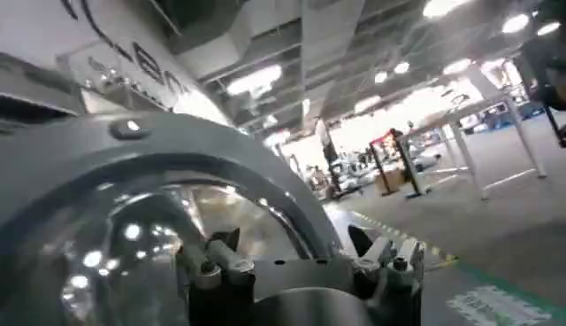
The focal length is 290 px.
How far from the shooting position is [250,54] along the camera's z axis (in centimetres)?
483.3

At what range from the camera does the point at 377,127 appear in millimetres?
6945
